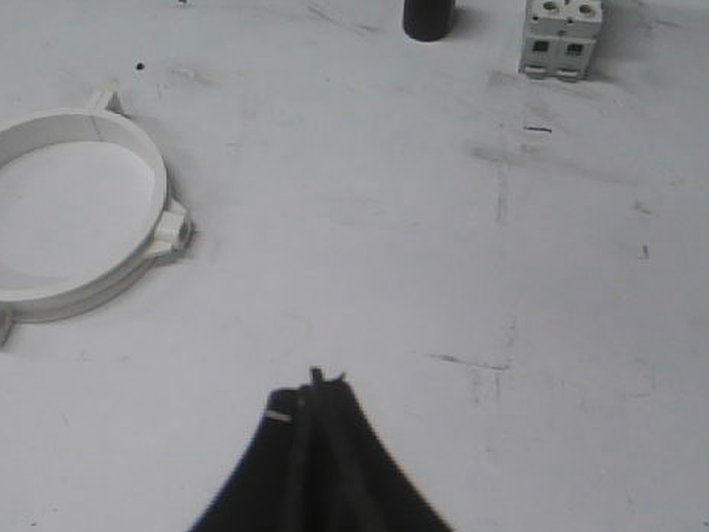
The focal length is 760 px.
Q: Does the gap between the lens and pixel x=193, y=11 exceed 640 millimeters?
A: no
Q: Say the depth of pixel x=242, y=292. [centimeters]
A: 36.7
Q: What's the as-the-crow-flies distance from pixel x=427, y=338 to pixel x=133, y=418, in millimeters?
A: 137
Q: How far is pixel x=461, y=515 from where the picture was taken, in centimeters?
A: 31.0
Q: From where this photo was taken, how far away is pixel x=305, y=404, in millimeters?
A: 106
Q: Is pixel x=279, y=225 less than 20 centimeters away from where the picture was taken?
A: no
